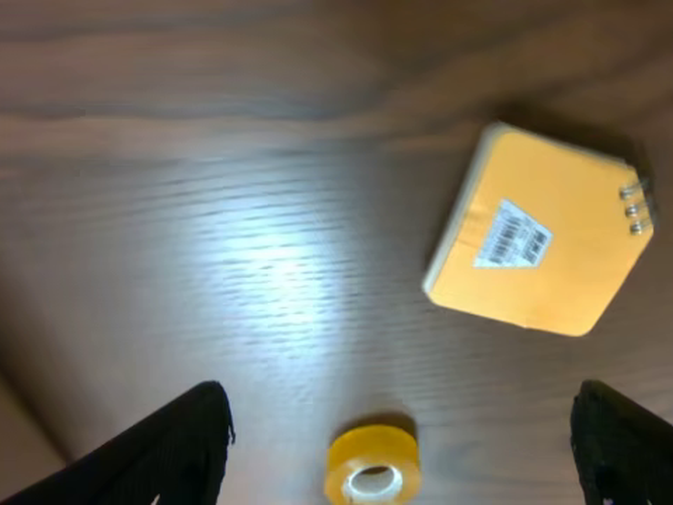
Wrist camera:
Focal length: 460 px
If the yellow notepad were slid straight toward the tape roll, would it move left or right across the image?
Left.
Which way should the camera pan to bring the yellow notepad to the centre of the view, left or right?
Right.
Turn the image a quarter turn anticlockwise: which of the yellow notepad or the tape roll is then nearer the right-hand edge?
The tape roll.
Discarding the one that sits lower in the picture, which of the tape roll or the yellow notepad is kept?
The yellow notepad.
